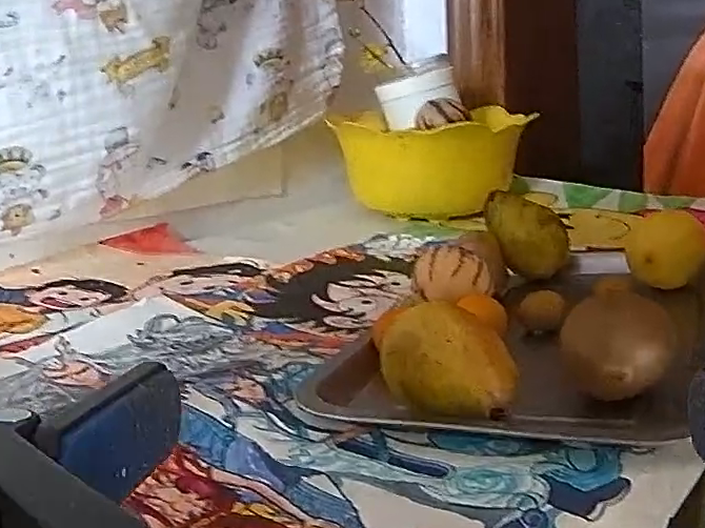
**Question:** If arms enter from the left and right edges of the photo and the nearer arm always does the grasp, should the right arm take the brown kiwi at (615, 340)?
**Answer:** yes

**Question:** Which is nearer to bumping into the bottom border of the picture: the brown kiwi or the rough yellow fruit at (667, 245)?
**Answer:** the brown kiwi

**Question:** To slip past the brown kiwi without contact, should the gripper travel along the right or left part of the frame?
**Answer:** left

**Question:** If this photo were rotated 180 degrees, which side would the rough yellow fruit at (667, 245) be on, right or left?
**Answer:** left

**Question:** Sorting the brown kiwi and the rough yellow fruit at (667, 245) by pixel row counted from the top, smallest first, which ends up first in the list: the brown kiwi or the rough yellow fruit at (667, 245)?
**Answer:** the rough yellow fruit

